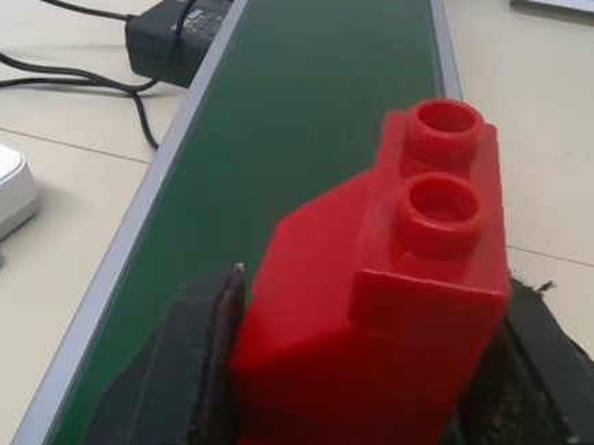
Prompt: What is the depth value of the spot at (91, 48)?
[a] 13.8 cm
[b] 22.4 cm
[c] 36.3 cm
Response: c

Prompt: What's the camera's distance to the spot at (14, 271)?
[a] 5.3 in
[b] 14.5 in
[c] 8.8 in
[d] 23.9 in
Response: c

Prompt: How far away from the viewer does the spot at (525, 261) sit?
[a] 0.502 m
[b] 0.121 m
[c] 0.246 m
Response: c

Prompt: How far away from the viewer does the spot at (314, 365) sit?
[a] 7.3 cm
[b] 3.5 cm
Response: a

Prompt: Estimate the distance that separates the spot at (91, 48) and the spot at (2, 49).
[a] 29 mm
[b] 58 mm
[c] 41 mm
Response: b

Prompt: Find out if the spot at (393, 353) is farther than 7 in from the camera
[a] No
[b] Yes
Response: a

